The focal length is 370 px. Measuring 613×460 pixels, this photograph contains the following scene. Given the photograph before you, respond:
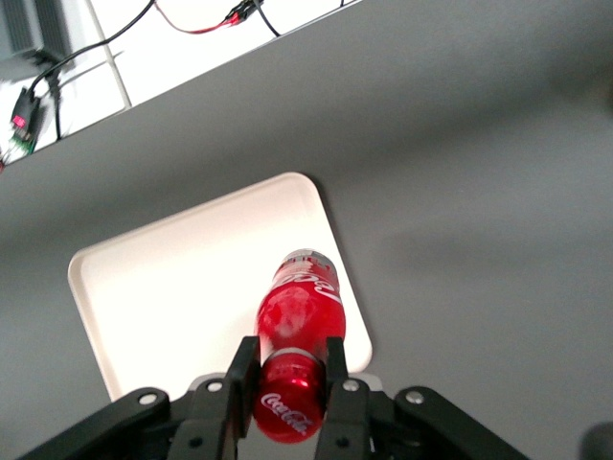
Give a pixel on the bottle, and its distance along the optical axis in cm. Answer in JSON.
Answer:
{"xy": [299, 310], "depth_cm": 16.7}

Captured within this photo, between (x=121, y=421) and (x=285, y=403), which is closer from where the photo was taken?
(x=121, y=421)

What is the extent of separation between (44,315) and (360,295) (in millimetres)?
445

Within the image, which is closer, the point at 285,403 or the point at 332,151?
the point at 285,403

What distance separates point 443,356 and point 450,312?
54mm

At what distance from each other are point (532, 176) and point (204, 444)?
0.457 m

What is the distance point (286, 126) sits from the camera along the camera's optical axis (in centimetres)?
45.9

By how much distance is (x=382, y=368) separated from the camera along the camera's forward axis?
459 mm

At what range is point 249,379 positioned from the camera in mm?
128

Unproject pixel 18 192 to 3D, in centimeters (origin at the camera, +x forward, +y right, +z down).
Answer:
(51.4, -41.1, -5.4)

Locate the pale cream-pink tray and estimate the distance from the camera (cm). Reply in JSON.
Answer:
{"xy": [183, 288], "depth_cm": 48.7}

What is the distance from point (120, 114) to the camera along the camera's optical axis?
0.488 metres

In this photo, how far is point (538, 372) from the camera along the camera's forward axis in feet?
1.425

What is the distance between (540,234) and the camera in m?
0.426

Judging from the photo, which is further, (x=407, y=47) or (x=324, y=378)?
(x=407, y=47)

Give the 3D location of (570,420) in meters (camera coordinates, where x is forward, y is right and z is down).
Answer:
(0.433, 0.307, 0.224)

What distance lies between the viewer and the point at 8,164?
0.520 m

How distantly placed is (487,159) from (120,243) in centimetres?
47.9

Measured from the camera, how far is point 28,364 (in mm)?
526
